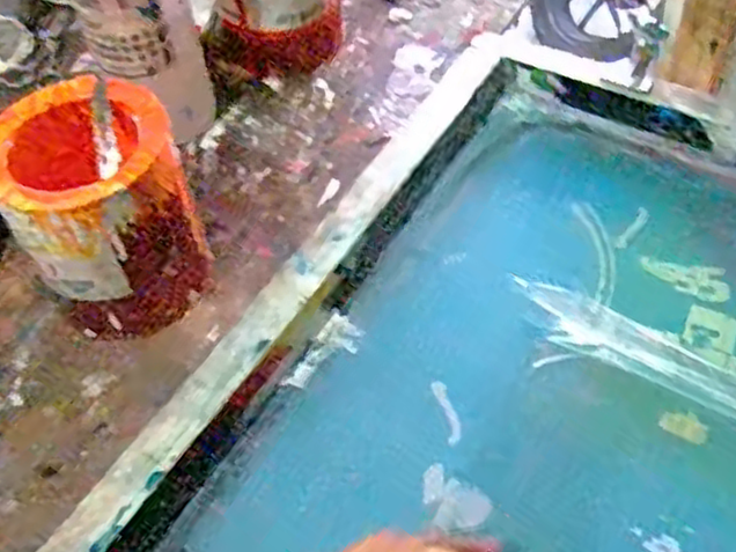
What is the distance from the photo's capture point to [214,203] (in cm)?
64.4

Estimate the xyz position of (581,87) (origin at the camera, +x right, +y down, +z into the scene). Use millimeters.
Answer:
(170, -150, 648)

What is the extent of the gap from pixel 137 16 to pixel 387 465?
1.151ft

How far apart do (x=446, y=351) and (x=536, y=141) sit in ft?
0.68

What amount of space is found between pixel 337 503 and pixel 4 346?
25.7 centimetres

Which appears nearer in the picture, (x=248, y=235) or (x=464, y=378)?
(x=464, y=378)

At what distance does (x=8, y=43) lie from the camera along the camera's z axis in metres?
0.76

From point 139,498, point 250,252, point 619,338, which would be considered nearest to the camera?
point 139,498

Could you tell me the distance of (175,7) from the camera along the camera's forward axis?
23.59 inches

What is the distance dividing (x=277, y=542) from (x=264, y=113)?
35.6 centimetres

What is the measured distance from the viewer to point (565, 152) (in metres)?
0.65

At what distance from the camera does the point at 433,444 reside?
1.677 ft

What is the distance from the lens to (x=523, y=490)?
0.49 m

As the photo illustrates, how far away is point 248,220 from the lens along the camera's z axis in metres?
0.63

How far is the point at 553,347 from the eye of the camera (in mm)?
543

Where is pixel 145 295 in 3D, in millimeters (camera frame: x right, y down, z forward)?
(-147, 12, 560)

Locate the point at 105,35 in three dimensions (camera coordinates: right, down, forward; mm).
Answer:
(-192, -177, 603)

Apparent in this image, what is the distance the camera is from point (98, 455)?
530mm

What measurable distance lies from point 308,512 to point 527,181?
0.29 m

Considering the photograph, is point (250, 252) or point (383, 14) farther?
point (383, 14)

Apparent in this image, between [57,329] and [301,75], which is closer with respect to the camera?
[57,329]

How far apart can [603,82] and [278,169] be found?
270 mm

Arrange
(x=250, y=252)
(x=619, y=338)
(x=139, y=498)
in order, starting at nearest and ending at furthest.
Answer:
(x=139, y=498) → (x=619, y=338) → (x=250, y=252)
